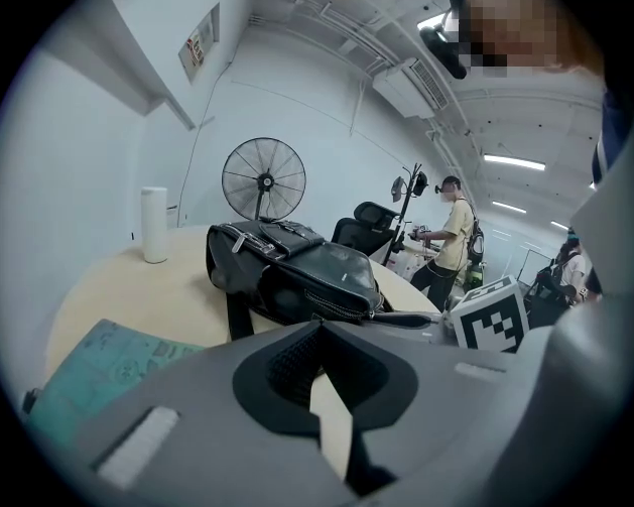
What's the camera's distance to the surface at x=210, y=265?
Close to 0.8 feet.
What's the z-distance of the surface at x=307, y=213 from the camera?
About 6.0 feet.
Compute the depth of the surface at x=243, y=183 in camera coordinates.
Approximately 4.1 feet.
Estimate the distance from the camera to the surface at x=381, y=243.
It's about 3.7 feet away.
